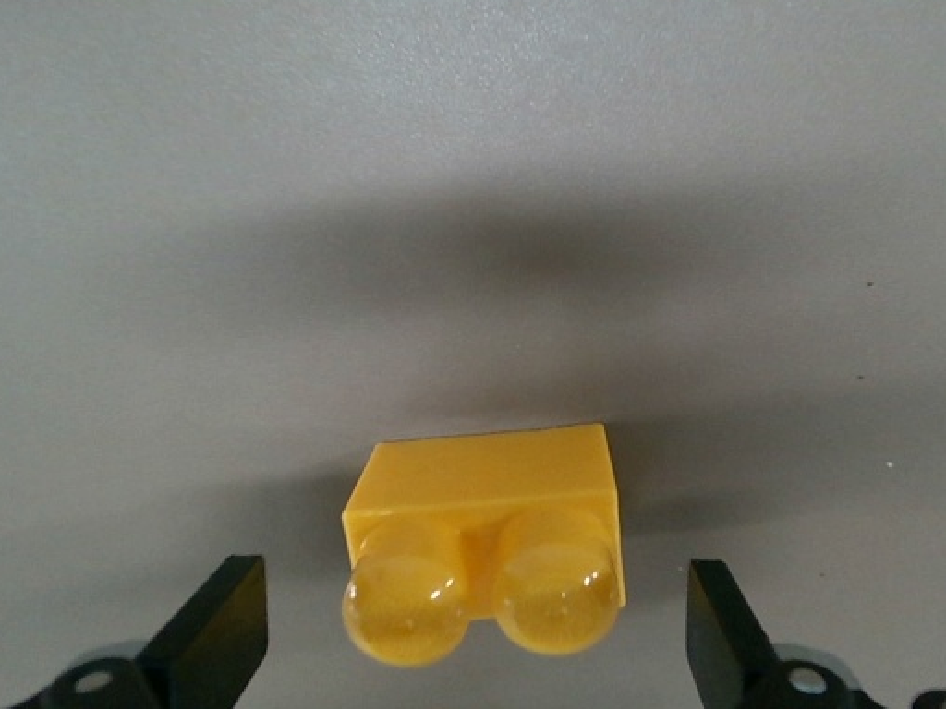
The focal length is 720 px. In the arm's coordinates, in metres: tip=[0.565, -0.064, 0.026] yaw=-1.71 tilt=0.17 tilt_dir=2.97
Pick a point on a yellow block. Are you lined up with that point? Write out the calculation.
Yellow block: at (468, 528)
Where the gripper would land: (480, 575)
Error right in the image ≈ -0.003 m
Error up in the image ≈ 0.012 m
Image right, in the arm's axes = (cos(yaw), sin(yaw)) = (cos(-1.71), sin(-1.71)) = (-0.139, -0.990)
Image up, in the arm's axes = (-sin(yaw), cos(yaw)) = (0.990, -0.139)
Move = error right * image right + error up * image up = -0.003 * (-0.139, -0.990) + 0.012 * (0.990, -0.139) = (0.012, 0.001) m
Goal = tip + move = (0.565, -0.064) + (0.012, 0.001) = (0.577, -0.063) m
Distance to move = sqrt(0.012^2 + 0.001^2) = 0.012 m
Lined up (within 0.02 m)? 0.012 < 0.02, so yes
